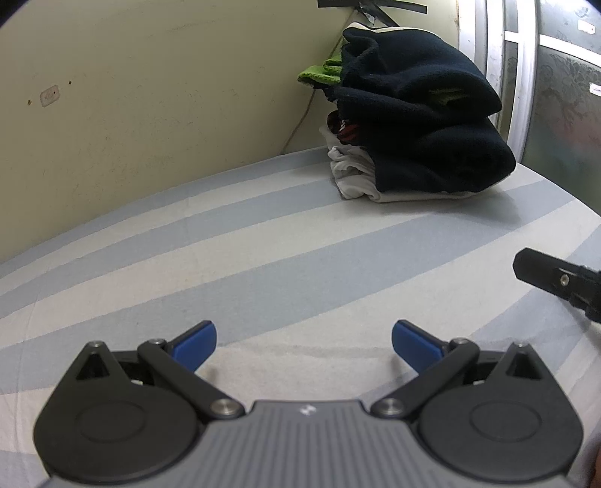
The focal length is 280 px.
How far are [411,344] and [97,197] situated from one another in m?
0.42

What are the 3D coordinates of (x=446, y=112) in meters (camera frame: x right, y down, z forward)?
(0.129, -0.133, 0.208)

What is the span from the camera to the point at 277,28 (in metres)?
0.28

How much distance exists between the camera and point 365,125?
0.23 metres

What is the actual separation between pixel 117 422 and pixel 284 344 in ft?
0.34

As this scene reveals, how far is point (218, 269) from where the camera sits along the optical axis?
19.8cm

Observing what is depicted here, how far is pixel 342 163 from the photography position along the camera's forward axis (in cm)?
26.3

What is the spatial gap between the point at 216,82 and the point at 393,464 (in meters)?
0.39

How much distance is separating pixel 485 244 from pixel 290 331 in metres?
0.17

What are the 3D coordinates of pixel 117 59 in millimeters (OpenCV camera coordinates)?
(-235, -244, 216)

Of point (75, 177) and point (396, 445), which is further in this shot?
point (75, 177)

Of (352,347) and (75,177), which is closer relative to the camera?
(352,347)

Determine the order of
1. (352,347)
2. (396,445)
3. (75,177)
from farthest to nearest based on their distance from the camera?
(75,177)
(352,347)
(396,445)

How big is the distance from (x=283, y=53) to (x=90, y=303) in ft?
1.21

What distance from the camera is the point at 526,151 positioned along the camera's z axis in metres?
0.37

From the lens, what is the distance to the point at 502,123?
39.9cm

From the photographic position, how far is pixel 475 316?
0.14 meters

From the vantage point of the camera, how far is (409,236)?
8.07 inches

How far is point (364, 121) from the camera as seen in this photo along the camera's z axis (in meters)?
0.23

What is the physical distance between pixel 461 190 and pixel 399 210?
66 millimetres

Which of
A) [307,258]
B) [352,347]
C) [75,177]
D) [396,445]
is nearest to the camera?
[396,445]

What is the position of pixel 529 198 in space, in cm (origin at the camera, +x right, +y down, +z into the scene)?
(25.9, -6.7, 24.0)

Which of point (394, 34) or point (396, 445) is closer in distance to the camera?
point (396, 445)
